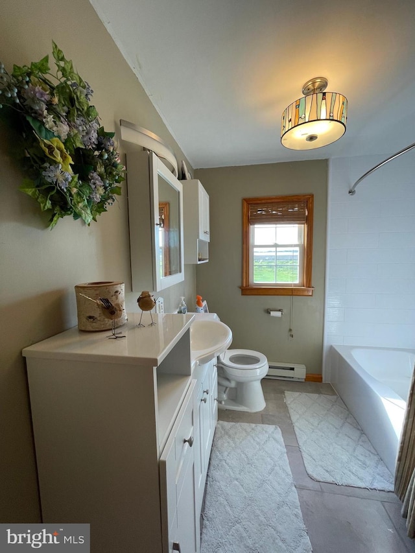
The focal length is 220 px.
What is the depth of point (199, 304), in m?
2.090
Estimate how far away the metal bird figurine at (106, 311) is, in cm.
66.6
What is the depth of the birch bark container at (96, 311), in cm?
66.5
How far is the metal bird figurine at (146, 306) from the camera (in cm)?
74.6
